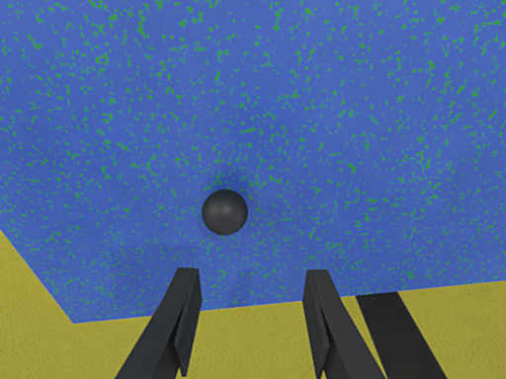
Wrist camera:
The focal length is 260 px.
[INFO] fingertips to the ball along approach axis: 0.075 m
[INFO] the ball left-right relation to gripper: left
